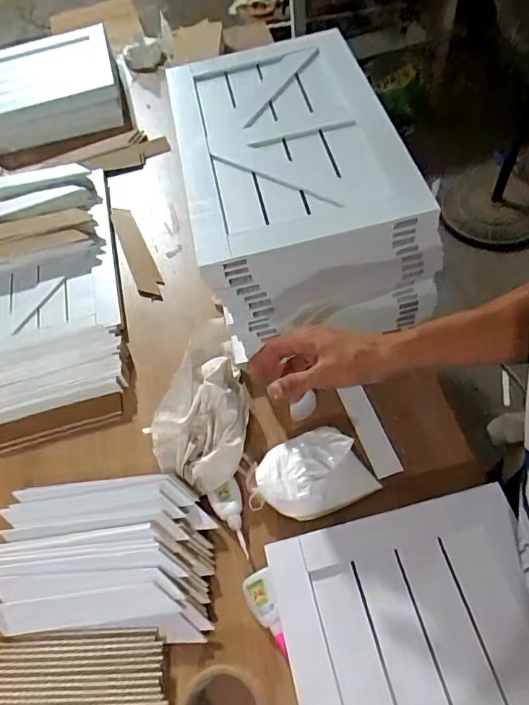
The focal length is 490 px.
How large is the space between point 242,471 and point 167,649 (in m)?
0.22

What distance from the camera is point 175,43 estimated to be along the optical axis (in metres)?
1.35

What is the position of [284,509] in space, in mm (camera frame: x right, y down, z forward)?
(25, 195, 613)

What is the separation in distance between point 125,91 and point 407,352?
42.41 inches

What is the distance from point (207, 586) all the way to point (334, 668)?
0.17 m

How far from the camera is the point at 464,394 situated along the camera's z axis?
0.66 metres

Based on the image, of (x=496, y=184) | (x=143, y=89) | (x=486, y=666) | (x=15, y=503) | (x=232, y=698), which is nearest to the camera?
(x=486, y=666)

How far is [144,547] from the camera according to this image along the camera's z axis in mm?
585

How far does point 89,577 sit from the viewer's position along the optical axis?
0.58 m

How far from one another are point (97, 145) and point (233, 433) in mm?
779

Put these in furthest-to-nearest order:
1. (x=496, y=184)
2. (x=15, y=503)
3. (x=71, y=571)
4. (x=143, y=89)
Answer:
(x=496, y=184) → (x=143, y=89) → (x=15, y=503) → (x=71, y=571)

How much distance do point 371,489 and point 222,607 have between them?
0.752 ft

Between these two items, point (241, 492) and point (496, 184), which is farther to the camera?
point (496, 184)

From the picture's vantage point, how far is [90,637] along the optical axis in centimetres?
56.4

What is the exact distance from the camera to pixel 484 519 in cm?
53.4

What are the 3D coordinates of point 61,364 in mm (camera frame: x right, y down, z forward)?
(-315, 18, 764)

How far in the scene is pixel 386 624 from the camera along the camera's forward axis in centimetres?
50.6

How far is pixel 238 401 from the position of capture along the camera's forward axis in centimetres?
67.7

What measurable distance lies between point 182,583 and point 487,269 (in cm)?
203.3

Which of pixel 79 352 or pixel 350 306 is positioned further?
pixel 79 352

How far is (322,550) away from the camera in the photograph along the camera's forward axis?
546 mm

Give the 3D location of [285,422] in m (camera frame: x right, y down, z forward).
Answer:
(0.030, 0.099, 0.701)

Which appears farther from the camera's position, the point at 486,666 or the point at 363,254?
the point at 363,254
